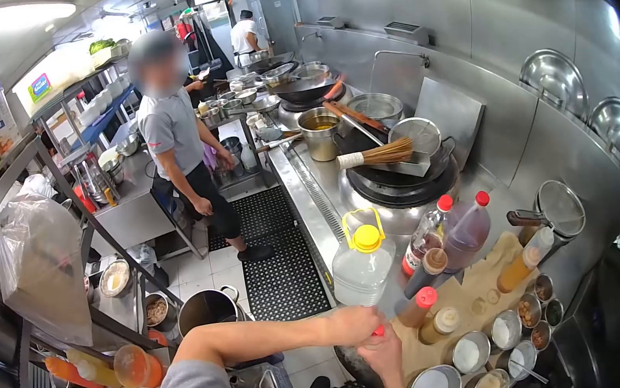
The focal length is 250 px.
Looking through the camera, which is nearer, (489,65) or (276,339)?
(276,339)

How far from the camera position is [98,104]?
121.4 centimetres

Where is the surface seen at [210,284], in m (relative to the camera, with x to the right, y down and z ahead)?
(-0.731, 0.690, 1.641)

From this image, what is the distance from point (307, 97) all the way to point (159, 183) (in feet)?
3.61

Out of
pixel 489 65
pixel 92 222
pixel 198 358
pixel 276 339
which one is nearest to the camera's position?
pixel 198 358

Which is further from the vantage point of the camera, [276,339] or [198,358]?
[276,339]

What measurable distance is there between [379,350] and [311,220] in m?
0.58

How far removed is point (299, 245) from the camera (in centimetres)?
183.1

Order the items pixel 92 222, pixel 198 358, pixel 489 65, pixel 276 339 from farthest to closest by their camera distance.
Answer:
pixel 489 65 > pixel 92 222 > pixel 276 339 > pixel 198 358

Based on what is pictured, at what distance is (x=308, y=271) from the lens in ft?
5.50

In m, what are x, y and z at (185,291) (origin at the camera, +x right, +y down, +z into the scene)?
(-0.912, 0.744, 1.569)

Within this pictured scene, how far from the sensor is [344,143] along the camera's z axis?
0.99 metres

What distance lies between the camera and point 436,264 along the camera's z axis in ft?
1.68

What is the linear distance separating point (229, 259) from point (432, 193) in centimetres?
152.4

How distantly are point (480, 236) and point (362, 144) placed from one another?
2.298ft

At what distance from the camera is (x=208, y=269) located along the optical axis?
1.76 meters

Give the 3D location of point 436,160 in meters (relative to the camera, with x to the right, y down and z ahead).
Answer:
(0.494, -0.124, 0.857)

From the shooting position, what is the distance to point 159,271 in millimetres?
1545

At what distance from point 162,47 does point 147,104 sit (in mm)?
270

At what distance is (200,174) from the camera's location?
4.424 ft

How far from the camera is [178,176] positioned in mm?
1084

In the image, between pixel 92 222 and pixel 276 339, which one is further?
pixel 92 222

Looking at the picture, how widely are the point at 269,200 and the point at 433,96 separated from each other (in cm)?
155.2
